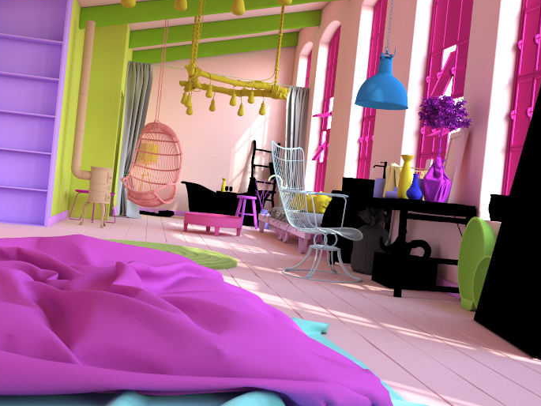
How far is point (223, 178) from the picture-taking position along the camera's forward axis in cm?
1375

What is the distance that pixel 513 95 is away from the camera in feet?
19.3

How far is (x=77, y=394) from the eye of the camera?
179 cm

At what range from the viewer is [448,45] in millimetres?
7401

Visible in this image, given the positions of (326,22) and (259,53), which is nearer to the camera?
(326,22)

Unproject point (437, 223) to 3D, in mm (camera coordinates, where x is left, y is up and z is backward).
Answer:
(-1611, -202, -6725)

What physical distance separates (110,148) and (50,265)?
8805 millimetres

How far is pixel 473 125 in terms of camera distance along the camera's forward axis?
20.2ft

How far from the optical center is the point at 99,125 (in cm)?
1114

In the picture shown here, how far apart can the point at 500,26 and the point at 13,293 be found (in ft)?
16.3

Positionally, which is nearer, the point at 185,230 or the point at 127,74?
the point at 185,230

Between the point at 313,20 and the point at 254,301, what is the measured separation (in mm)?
10786

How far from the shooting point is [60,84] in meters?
8.91

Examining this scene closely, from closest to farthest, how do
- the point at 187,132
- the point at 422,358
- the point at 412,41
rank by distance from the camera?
the point at 422,358
the point at 412,41
the point at 187,132

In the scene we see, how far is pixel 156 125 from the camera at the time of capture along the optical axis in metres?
10.8

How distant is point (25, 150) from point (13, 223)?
0.92 meters

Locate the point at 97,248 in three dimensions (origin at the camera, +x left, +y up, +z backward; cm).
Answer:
(74, -20, -305)

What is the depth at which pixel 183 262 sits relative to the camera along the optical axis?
9.34ft

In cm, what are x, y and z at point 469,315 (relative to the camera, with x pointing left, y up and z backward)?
(-148, -84, -517)

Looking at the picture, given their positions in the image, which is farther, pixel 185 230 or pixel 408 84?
pixel 185 230

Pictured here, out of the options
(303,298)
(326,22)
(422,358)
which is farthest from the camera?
(326,22)

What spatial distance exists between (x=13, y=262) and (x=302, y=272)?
452 centimetres

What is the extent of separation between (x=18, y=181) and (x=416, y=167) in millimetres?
5035
